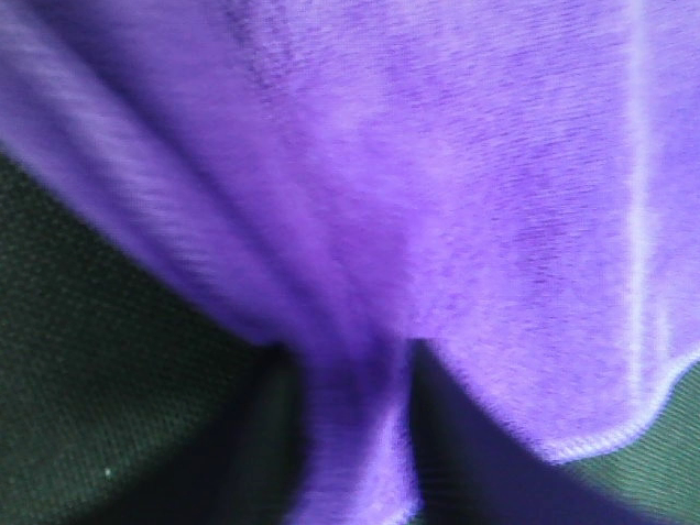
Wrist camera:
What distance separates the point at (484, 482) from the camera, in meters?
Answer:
0.069 meters
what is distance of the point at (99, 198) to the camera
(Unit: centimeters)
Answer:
8.9 centimeters
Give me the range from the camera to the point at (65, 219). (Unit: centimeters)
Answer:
8.9 centimeters
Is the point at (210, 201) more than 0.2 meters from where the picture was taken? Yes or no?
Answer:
no
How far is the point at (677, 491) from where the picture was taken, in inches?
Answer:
7.9 inches
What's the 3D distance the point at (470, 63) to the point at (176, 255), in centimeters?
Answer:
7.2 centimeters
